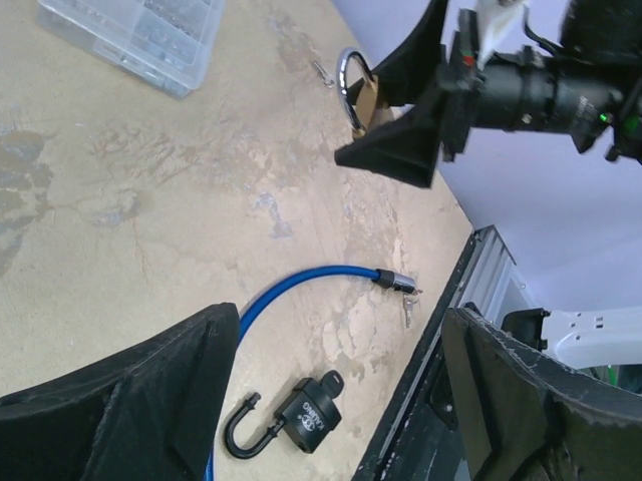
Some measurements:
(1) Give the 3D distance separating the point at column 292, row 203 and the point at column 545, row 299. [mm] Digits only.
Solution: 612
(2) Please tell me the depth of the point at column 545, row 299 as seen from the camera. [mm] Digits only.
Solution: 841
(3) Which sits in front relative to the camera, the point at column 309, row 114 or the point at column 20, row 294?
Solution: point at column 20, row 294
